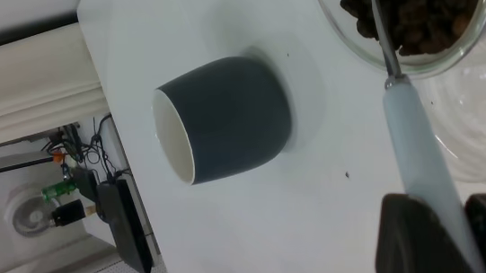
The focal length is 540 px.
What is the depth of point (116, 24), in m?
0.815
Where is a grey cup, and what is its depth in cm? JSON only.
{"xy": [231, 116], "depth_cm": 40.8}
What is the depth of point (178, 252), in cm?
90.7
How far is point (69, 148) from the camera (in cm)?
232.2
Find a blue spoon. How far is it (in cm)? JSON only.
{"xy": [415, 135], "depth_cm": 14.4}
